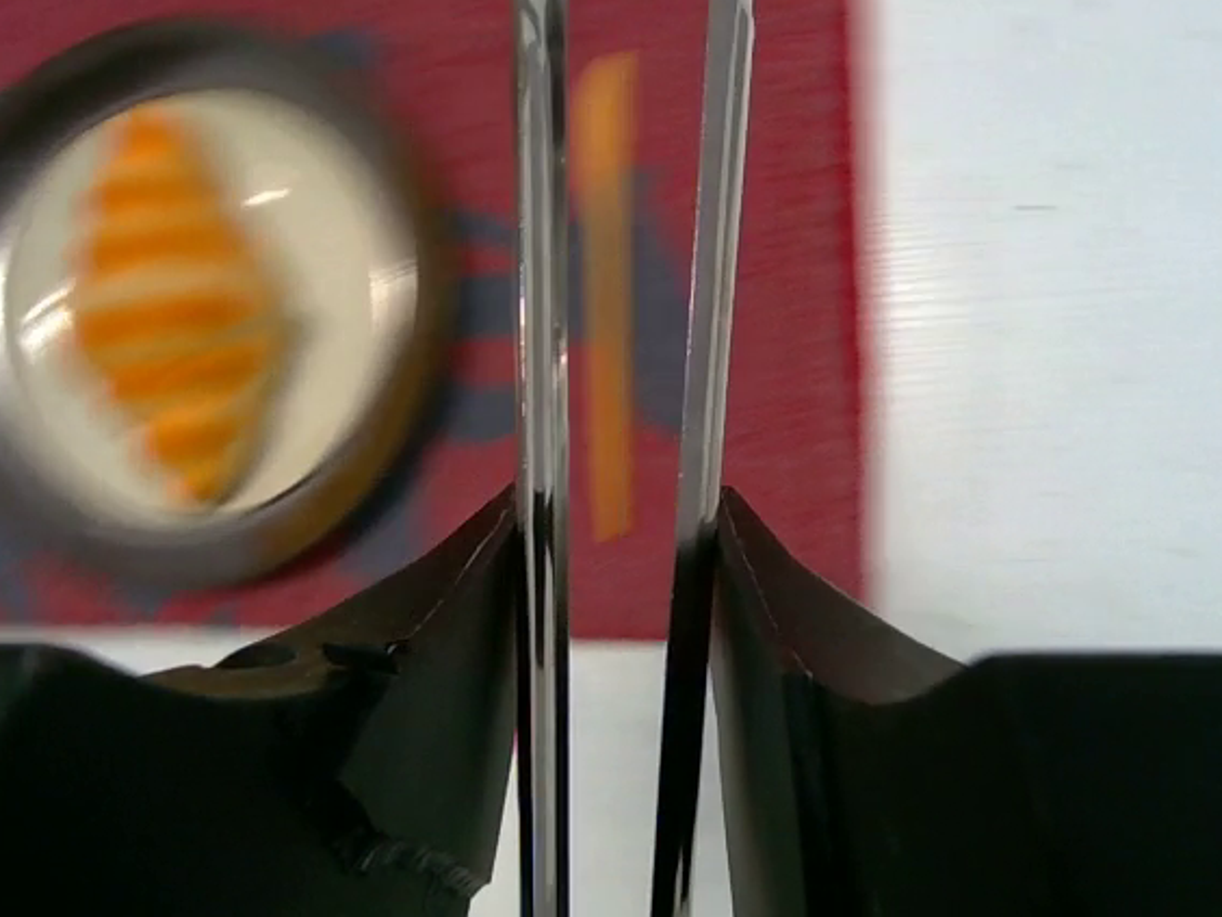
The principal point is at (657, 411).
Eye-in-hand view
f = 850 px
<question>In the camera's frame, with x right, y down, z forward, what is the (x, y, z) position of the croissant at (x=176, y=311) in cm?</question>
<answer>(-16.9, -3.5, 29.5)</answer>
